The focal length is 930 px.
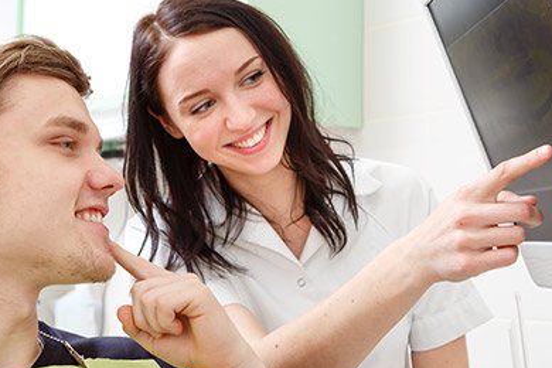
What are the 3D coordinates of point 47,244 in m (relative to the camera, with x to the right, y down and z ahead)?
(-0.29, 0.08, 1.16)

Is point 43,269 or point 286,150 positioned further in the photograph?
point 286,150

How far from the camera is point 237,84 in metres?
1.38

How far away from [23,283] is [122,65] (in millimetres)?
1500

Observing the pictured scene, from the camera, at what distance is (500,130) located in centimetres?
119

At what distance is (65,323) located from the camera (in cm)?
298

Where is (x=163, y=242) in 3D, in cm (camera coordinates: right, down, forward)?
(-18, 9, 148)

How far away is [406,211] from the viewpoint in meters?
1.51

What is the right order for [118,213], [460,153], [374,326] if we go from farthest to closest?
[118,213]
[460,153]
[374,326]

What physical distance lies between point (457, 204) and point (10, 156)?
1.85ft

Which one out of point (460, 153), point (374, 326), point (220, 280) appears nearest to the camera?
point (374, 326)

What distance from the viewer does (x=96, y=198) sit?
47.3 inches

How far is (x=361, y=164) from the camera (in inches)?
61.6

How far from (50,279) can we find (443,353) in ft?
2.12

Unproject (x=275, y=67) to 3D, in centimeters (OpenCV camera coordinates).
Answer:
(0, -18, 143)

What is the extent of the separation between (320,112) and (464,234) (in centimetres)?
129

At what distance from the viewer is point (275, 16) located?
7.16 feet

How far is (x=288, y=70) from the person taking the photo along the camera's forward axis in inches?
57.1

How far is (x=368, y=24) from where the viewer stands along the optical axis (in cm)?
236

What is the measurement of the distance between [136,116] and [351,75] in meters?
0.98

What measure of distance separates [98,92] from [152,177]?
1282mm

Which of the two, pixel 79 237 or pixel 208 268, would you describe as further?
pixel 208 268

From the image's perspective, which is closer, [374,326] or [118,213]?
[374,326]
